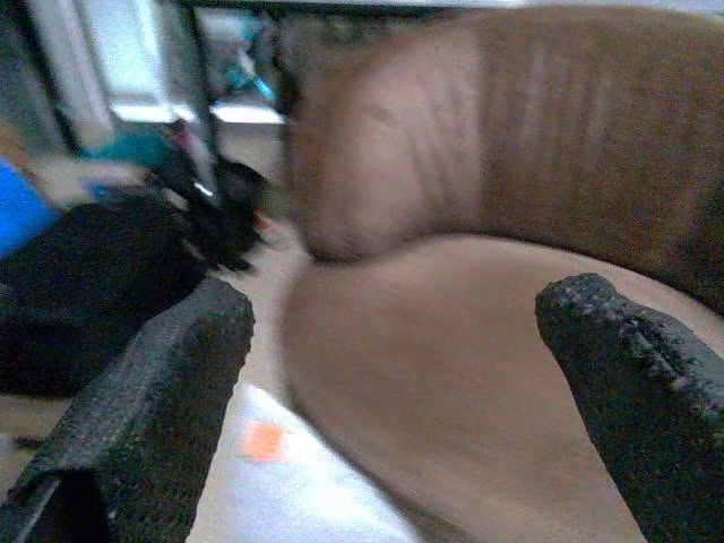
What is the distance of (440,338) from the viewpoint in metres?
0.600

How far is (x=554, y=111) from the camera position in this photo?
772 mm

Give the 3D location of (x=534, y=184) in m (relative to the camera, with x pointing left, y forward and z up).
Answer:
(-0.303, 0.806, 0.142)

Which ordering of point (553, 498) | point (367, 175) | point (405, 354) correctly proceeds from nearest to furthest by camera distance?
1. point (553, 498)
2. point (405, 354)
3. point (367, 175)

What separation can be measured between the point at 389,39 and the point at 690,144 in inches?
20.04

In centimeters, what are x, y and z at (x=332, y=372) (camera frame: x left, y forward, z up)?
(3.9, 58.6, -13.7)

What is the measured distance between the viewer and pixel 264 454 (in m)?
0.533

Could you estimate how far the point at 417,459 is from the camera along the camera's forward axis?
49.6 centimetres

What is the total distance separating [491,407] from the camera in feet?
1.707

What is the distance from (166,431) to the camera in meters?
0.064

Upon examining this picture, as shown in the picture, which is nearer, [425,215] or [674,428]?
[674,428]

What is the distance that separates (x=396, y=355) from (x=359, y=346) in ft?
0.172

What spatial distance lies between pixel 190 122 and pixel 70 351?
710 millimetres

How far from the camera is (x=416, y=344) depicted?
59.5 centimetres

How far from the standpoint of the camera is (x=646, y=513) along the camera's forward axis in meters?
0.071

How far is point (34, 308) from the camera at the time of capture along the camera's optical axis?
90.5 centimetres

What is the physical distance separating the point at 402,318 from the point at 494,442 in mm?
206

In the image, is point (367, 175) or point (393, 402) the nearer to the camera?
point (393, 402)

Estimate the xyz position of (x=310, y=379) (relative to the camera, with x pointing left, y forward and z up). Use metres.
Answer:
(0.068, 0.595, -0.148)

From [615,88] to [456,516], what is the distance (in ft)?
2.260

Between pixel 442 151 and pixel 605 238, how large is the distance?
323 mm

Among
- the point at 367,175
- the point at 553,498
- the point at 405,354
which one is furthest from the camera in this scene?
the point at 367,175

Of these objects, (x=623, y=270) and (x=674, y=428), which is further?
(x=623, y=270)
